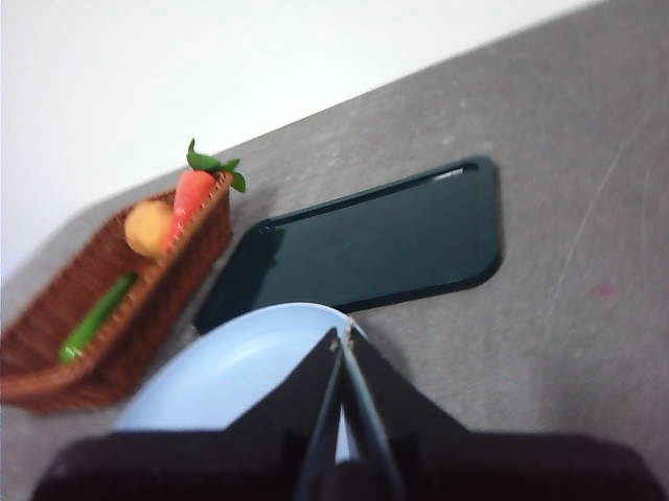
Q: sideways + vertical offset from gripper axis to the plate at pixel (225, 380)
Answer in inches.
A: To line the gripper up with the plate at pixel (225, 380) in its own frame, it should move 3.4in to the left and 5.7in down.
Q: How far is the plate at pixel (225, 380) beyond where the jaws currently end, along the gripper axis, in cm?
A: 18.6cm in the pointing direction.
